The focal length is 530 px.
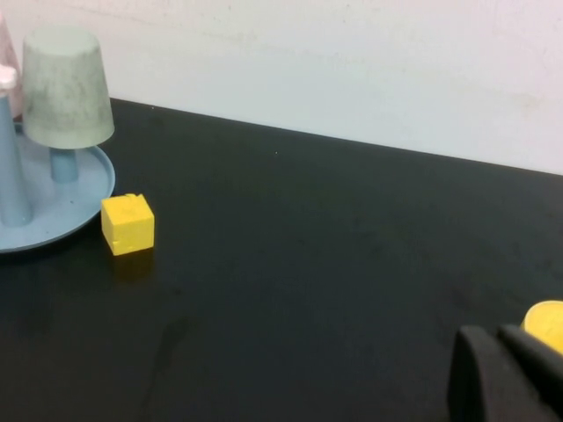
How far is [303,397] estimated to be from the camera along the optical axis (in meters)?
0.316

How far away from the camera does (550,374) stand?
9.1cm

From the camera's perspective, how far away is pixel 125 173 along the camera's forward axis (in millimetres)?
442

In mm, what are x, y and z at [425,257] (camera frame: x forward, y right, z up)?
(434, 123, -33)

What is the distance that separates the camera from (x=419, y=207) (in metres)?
0.486

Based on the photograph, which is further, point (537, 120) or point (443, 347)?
point (537, 120)

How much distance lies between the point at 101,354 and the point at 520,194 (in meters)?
0.424

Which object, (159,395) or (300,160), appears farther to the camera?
(300,160)

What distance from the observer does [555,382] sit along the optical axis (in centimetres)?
8.9

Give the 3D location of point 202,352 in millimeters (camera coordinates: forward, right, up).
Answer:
(326, -44, -83)

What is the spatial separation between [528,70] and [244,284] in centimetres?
34.7

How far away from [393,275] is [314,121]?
0.671ft

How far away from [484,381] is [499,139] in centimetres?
51.8

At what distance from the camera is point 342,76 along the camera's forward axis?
0.515 m

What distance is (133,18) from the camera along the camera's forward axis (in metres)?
0.480

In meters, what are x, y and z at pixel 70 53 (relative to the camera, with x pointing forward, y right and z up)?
(0.344, -0.130, 0.105)

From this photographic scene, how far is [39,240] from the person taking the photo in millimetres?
362

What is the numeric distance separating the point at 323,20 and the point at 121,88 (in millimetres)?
205

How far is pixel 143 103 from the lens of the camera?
0.534 meters

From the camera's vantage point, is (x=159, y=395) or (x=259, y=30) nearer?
(x=159, y=395)

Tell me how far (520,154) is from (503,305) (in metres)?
0.224
